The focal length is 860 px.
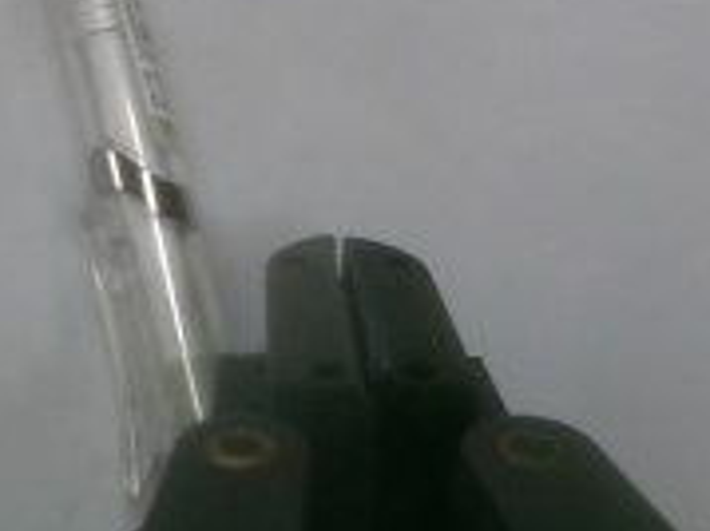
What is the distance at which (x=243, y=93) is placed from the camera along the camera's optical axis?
125mm

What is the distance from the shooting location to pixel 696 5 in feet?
0.528

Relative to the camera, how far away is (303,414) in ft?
0.247

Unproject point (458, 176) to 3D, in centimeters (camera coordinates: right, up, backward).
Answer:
(1.5, 1.3, -13.2)

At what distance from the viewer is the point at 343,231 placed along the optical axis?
0.403ft

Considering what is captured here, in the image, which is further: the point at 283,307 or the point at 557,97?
the point at 557,97

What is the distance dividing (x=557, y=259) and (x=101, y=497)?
74 mm

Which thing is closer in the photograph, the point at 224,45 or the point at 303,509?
the point at 303,509

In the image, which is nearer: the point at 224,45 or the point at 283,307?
the point at 283,307

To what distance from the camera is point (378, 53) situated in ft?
0.444

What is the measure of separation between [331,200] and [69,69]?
0.041m

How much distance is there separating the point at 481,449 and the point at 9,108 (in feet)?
0.260

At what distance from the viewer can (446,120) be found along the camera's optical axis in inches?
5.31

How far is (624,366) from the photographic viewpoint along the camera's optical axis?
131mm

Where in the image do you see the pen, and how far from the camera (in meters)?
(120, 97), 0.117 meters

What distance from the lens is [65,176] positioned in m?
0.112

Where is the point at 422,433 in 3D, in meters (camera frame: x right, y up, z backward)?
(0.006, -0.015, -0.078)
